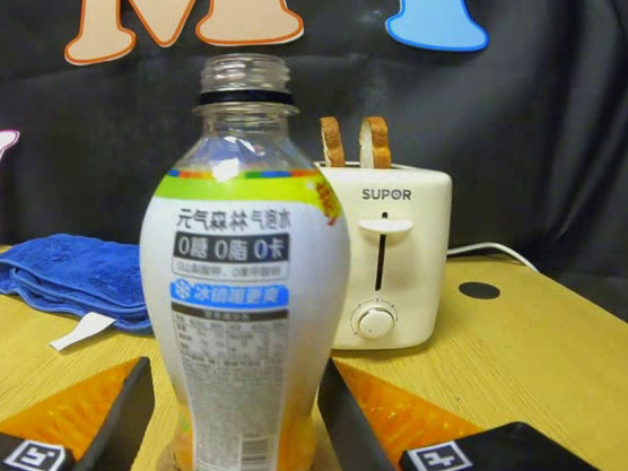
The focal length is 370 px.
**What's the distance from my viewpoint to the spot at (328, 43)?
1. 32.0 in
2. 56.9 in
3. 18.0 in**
3

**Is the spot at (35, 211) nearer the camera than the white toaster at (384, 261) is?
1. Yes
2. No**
2

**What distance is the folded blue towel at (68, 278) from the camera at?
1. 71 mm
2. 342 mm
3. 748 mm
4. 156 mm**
2

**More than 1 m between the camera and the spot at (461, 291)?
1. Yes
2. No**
2

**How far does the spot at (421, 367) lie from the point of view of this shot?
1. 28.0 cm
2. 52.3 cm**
1

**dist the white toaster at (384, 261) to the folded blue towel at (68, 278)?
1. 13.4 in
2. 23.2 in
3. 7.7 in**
1

